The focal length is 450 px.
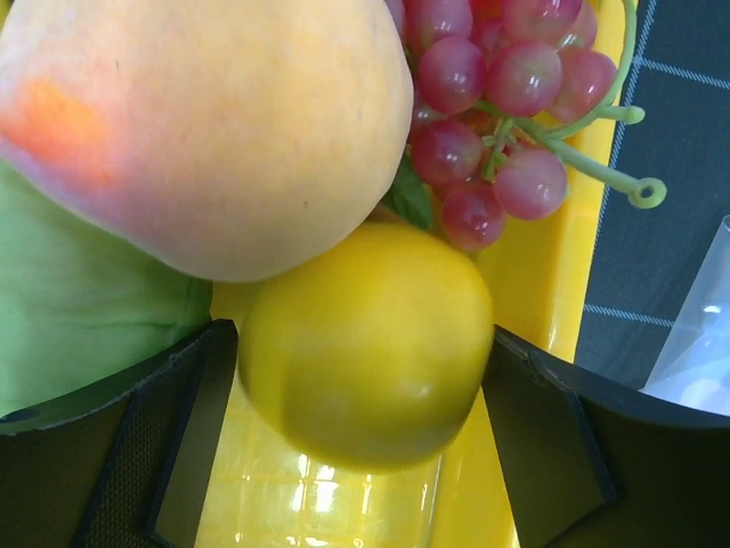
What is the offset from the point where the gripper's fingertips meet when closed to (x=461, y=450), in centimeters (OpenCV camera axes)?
(4.2, 5.2, 3.1)

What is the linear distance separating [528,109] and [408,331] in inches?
2.42

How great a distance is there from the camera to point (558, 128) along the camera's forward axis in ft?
0.37

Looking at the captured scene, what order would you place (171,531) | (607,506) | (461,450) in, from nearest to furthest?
(607,506), (171,531), (461,450)

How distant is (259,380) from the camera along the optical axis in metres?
0.11

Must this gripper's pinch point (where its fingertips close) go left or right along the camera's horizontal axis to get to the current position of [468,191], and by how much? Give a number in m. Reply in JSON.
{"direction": "right", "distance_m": 0.031}

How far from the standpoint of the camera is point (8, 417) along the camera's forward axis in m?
0.07

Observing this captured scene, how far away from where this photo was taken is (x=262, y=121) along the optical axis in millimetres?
72

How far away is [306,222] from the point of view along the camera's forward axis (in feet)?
0.27

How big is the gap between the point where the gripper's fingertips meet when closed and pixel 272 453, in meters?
0.07

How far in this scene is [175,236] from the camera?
0.08 meters

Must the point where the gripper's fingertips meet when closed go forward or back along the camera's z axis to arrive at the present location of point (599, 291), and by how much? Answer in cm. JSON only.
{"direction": "forward", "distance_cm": 4.9}

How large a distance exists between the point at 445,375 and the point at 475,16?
9.1 centimetres

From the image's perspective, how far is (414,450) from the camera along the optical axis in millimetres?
111

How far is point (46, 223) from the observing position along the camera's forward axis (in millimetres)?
97

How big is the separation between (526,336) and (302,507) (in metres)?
0.12

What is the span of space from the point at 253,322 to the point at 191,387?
0.071 feet

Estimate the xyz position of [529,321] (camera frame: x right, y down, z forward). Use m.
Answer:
(0.050, 0.014, 0.137)

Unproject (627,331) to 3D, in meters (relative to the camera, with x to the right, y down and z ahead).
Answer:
(0.119, 0.025, 0.202)

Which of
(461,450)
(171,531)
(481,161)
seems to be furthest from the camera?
(461,450)

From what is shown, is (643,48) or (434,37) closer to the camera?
(434,37)

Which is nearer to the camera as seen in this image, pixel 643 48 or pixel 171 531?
pixel 171 531

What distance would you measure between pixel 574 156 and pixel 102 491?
4.87 inches

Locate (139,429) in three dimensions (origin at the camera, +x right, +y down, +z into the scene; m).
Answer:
(-0.043, 0.029, 0.084)

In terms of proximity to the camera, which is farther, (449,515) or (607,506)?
(449,515)

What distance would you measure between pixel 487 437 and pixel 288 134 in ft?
0.43

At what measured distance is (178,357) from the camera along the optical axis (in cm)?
10.5
